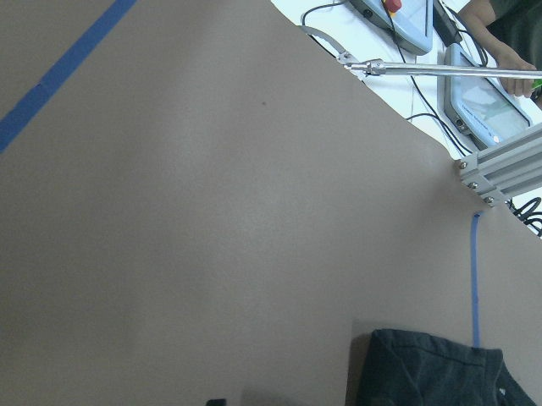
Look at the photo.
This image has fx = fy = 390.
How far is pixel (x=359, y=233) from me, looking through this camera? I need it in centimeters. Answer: 32.6 cm
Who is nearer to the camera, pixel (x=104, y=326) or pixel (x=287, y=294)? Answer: pixel (x=104, y=326)
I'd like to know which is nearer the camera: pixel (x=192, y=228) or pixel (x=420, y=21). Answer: pixel (x=192, y=228)
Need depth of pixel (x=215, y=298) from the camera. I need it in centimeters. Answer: 23.2 cm
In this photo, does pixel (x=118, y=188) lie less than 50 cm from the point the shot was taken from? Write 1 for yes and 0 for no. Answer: 1
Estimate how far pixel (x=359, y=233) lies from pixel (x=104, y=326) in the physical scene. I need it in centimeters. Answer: 20.7 cm
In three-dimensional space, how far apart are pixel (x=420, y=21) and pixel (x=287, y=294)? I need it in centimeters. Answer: 71.5 cm
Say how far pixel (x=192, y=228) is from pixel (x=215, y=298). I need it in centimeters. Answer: 4.4 cm
